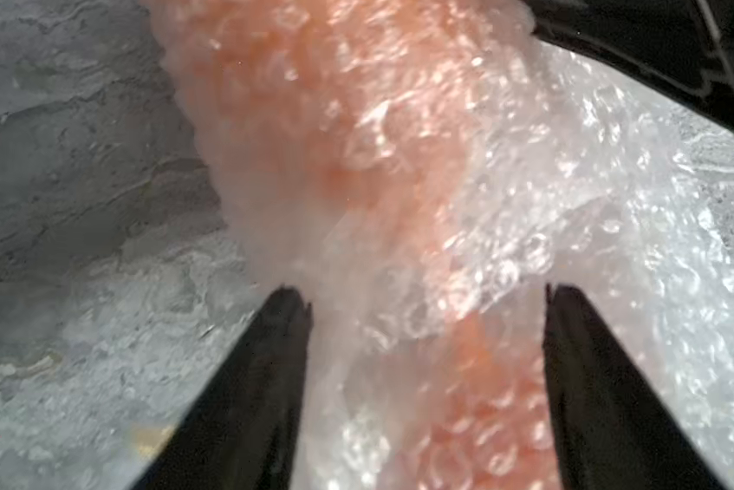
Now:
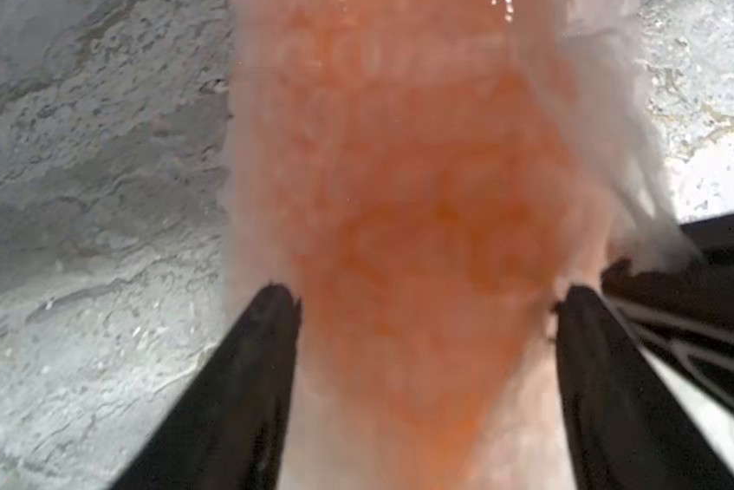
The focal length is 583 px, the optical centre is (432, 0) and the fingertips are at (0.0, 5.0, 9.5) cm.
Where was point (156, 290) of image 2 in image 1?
[113, 108]
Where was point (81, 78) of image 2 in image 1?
out of view
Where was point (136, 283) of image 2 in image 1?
[93, 101]
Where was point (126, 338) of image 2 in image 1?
[81, 152]
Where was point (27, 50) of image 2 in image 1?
out of view
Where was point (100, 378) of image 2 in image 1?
[53, 188]
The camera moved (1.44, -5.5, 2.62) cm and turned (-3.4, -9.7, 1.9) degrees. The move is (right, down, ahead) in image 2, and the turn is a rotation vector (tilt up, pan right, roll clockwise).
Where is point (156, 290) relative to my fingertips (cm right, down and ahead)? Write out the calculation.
In image 1: (113, 108)
Lens distortion: small
With the camera's turn undone = (113, 108) rotated by (3.4, 9.7, -1.9) degrees = (236, 74)
Disparity in y = 74 - 290 = -216 px
Pixels from centre = 74 - 0 = 74 px
Depth = (focal length × move down - pixels from centre × move ahead) / disparity = (583 × (-5.5) - 74 × 2.62) / (-216) = (-3206.5 - 193.88) / (-216) = -3400.38 / (-216) = 15.7 cm
Right of the camera ≈ -7.4 cm
Down from the camera ≈ 7.3 cm
Offset = (right, down, depth) - fingertips = (-7.4, 7.3, 15.7) - (0.0, 5.0, 9.5) = (-7.4, 2.3, 6.2) cm
Would closing now pinch that exact spot? no
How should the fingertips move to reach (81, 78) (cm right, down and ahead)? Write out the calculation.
In image 1: out of view, so can't triangulate
Estimated depth ≈ 17.2 cm
Right of the camera = (x - centre x) × depth / focal length = (81 - 432) × 17.2 / 583 = -10.4 cm
Down from the camera = (y - centre y) × depth / focal length = (78 - 0) × 17.2 / 583 = 2.3 cm
Offset = (right, down, depth) - fingertips = (-10.4, 2.3, 17.2) - (0.0, 5.0, 9.5) = (-10.4, -2.7, 7.7) cm
Would closing now pinch that exact spot? no
